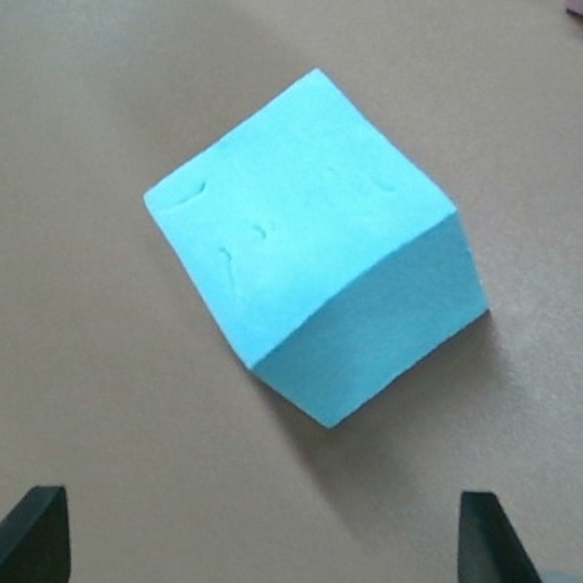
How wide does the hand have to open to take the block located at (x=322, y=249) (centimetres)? 6.0 centimetres
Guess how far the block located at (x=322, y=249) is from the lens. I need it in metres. 0.164 metres
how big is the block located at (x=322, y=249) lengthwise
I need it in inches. 3.3 inches
